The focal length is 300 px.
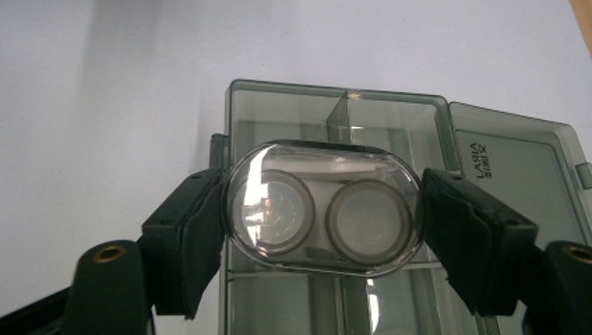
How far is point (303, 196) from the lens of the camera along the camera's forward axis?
0.080m

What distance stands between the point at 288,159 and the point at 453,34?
0.837 ft

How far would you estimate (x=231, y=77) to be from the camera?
0.677 ft

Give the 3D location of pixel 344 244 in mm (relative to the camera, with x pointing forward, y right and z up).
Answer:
(77, 12, -20)

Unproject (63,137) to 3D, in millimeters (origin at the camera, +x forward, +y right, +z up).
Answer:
(173, -133, 17)

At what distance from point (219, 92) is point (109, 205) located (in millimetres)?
95

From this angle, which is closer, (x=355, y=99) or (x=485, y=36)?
(x=355, y=99)

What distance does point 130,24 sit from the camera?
20.4 cm

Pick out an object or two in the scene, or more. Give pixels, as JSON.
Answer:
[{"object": "clear oval case", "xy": [321, 208]}]

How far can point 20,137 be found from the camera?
16.8cm

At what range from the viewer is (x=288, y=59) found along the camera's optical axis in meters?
0.221

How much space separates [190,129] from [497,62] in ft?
0.860

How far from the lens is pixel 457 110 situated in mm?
202

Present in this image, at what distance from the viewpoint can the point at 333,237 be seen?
0.254ft

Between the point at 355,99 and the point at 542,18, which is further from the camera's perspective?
the point at 542,18

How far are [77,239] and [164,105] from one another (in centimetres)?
8.9

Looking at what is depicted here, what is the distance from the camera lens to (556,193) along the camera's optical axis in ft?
0.740

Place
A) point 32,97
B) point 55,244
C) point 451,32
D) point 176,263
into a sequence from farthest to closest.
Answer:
point 451,32 → point 32,97 → point 55,244 → point 176,263
